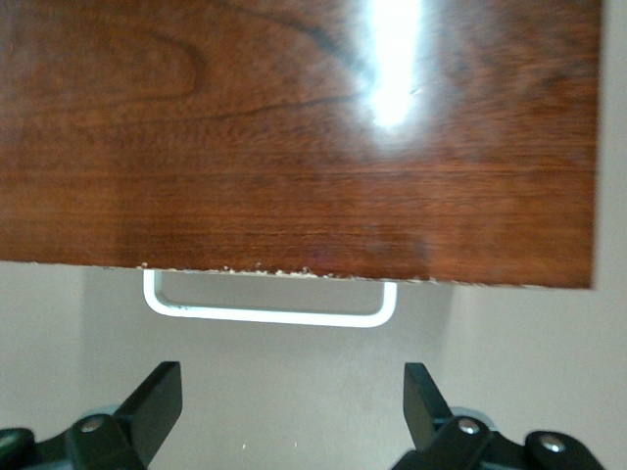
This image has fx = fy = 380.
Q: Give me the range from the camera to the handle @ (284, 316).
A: 40.5 cm
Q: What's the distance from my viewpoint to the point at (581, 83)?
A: 19.0 cm
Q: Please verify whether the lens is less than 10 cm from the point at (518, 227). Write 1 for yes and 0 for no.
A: 0
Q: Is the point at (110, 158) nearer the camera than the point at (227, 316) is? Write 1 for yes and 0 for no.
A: 1
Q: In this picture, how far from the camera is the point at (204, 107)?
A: 19.6 cm
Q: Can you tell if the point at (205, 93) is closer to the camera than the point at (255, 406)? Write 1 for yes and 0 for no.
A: 1
